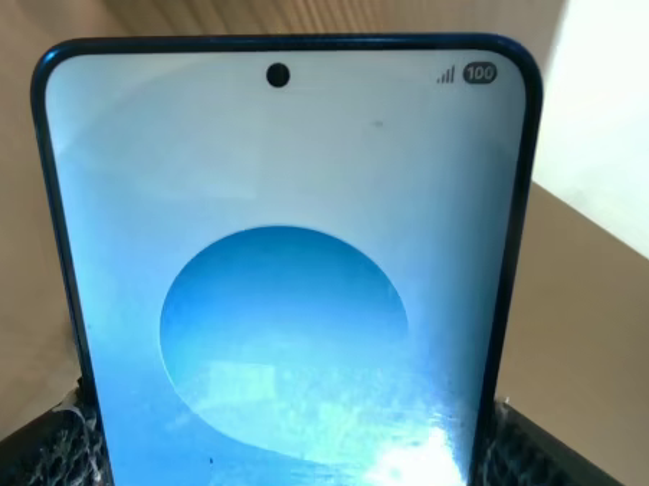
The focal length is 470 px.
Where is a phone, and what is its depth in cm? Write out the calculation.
Pixel: (288, 173)
Opposite edges: (65, 276), (513, 276)
Apparent span = 513 - 65 = 448 px
Actual span ≈ 7.6 cm
Depth = focal length × actual span / apparent span = 470 × 7.6 / 448 = 8.0 cm
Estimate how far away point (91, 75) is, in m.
0.069
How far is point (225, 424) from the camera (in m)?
0.091
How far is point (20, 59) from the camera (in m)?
0.160
